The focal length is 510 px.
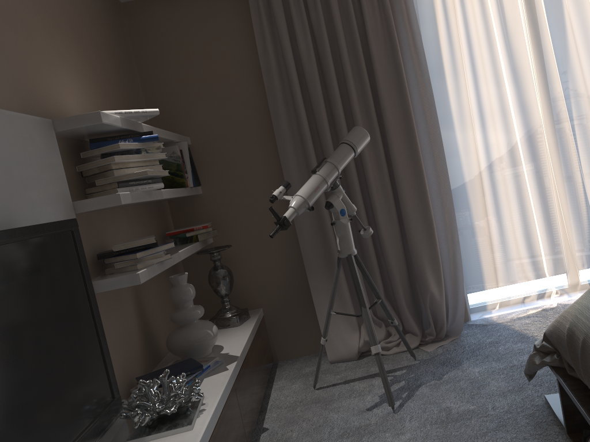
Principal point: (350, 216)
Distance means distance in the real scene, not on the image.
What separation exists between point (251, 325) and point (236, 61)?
1681mm

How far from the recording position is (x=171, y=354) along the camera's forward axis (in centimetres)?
274

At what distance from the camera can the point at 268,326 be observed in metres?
3.42

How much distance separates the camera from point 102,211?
2.34 meters

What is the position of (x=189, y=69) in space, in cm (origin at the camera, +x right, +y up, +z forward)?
(-104, 94, 327)

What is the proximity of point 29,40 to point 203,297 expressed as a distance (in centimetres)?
188

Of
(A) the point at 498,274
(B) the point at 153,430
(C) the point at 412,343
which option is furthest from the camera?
(A) the point at 498,274

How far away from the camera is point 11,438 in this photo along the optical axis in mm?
1203

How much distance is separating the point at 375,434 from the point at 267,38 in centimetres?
236

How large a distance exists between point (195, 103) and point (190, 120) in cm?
11

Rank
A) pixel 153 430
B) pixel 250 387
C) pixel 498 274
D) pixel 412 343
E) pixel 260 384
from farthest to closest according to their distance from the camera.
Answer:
pixel 498 274 → pixel 412 343 → pixel 260 384 → pixel 250 387 → pixel 153 430

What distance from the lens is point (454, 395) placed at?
2.47 meters

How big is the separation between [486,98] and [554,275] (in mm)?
1296

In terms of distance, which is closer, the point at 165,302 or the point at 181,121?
the point at 165,302

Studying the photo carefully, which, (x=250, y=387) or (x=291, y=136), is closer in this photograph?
(x=250, y=387)

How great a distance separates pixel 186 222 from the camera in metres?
3.34

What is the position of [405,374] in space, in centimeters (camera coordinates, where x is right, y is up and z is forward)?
(30, -89, 282)

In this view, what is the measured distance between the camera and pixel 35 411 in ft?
4.29

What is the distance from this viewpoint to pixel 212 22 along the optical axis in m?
3.25

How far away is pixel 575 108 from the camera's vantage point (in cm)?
339

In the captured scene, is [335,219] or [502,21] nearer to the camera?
[335,219]

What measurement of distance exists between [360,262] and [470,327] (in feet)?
3.58

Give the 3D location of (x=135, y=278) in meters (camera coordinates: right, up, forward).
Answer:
(-0.86, -0.25, 2.03)
